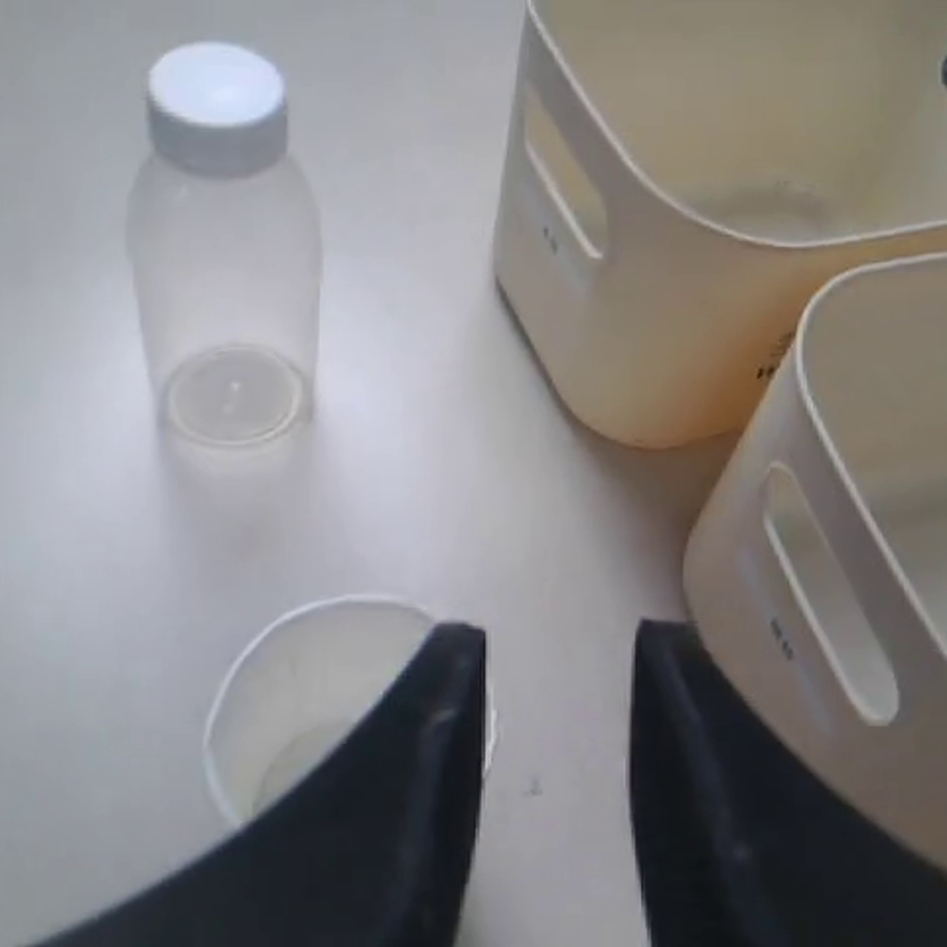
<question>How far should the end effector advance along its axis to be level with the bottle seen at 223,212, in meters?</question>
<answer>0.192 m along the approach axis.</answer>
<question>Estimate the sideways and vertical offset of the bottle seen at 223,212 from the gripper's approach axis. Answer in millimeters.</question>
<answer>Shift 99 mm left and 32 mm up.</answer>
